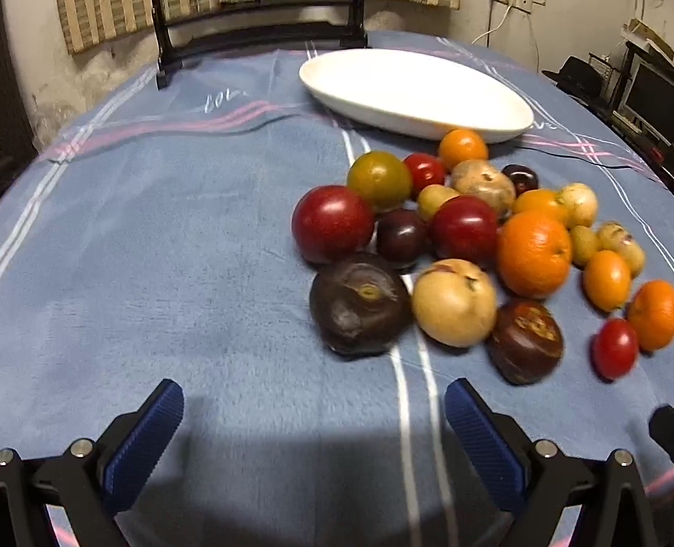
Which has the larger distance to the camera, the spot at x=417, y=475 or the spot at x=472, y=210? The spot at x=472, y=210.
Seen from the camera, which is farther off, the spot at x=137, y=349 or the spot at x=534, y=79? The spot at x=534, y=79.
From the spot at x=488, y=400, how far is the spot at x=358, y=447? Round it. 6 centimetres.
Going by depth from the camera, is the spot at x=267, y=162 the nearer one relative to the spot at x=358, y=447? No.
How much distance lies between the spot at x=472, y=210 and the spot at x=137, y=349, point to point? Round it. 18 centimetres.
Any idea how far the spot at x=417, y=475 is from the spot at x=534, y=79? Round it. 69 centimetres.
